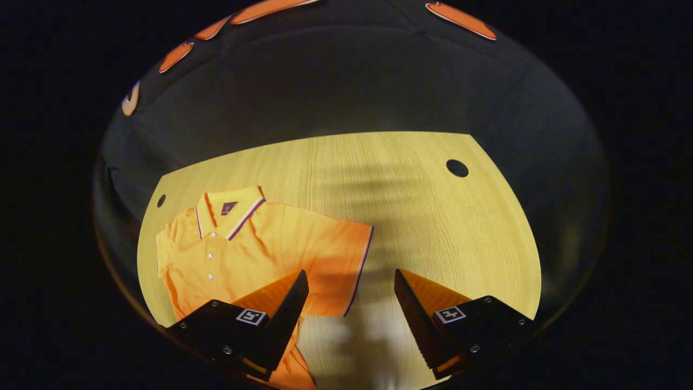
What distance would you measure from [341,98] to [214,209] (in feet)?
1.16

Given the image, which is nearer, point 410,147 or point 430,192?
point 430,192

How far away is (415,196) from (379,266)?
0.14 metres

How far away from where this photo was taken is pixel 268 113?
28.8cm

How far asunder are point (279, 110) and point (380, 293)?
1.300ft

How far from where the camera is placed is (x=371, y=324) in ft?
0.55

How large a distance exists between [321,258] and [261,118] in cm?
32.8

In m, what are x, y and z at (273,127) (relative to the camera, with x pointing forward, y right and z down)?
(0.329, -0.163, -0.181)

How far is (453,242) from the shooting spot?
0.733 feet

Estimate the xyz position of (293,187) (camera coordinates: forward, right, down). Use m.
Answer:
(0.305, -0.098, -0.024)

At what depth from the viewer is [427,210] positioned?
0.858 feet

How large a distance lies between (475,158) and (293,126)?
17.09 inches

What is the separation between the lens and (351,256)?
0.23m

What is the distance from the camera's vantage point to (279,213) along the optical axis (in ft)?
0.86

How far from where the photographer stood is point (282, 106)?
0.919 feet

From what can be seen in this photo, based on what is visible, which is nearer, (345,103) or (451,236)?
(451,236)

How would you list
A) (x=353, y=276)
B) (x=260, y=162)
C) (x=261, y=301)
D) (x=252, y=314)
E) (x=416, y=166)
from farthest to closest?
(x=260, y=162), (x=416, y=166), (x=353, y=276), (x=261, y=301), (x=252, y=314)

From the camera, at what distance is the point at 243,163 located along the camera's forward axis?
1.169ft

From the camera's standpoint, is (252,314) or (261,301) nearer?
(252,314)

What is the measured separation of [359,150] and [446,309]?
0.34 meters

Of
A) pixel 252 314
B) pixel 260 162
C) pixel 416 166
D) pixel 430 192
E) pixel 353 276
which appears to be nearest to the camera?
pixel 252 314

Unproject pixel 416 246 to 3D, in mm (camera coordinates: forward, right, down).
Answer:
(228, 99, 77)

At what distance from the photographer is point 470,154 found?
33.9 cm
